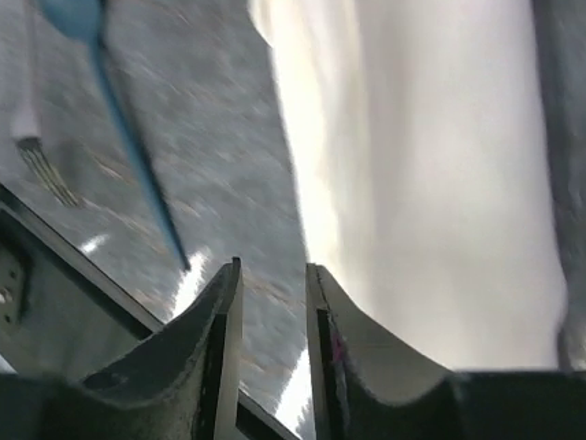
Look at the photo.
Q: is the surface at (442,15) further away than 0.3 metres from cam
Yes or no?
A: No
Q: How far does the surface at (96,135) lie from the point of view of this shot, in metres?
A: 0.298 metres
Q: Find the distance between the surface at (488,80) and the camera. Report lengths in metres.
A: 0.175 metres
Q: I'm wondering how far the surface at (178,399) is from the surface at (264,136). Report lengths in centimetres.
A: 17.8 centimetres
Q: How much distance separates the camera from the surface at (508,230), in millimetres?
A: 185 millimetres
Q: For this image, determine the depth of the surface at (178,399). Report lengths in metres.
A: 0.067 metres
